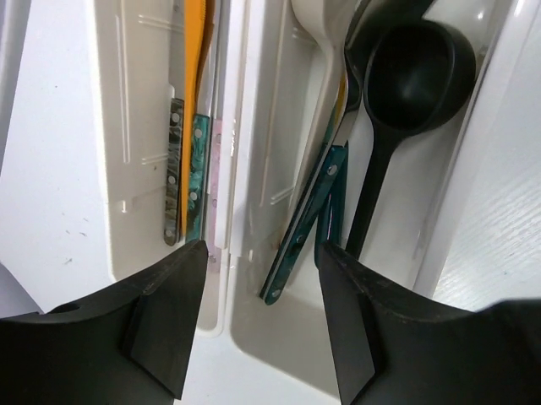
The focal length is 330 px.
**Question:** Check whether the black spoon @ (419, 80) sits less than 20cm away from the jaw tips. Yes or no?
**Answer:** yes

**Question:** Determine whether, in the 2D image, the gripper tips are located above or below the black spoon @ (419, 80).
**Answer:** below

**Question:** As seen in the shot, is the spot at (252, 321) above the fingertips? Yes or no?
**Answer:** no

